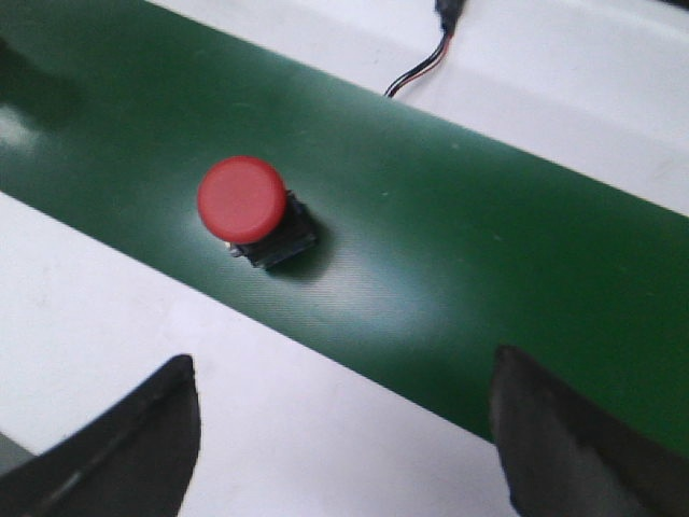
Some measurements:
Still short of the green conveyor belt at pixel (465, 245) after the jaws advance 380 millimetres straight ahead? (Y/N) N
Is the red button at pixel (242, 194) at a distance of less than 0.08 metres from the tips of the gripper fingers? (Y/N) N
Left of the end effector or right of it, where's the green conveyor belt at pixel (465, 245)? Right
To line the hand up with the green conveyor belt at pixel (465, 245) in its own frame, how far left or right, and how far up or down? Right 62 millimetres, then down 27 millimetres
